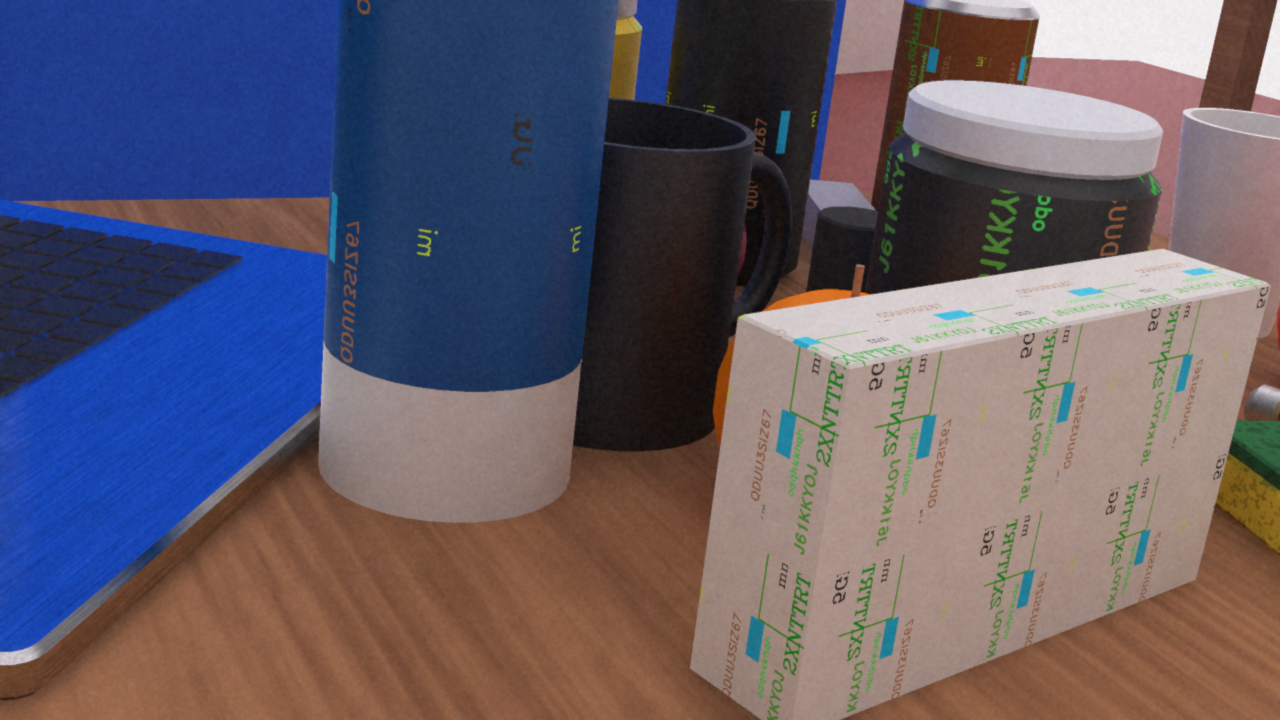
| the cup @ column 1230, row 196 z distance from camera | 68 centimeters. |
| the box @ column 963, row 472 depth estimate | 37 centimeters. |
| farther target (the surface at column 886, row 514, the surface at column 470, row 334) | The surface at column 470, row 334. |
| z offset the surface at column 748, row 296 from the surface at column 1062, row 260 | 8 centimeters. |
| the surface at column 1143, row 386 distance from viewpoint | 41 centimeters. |
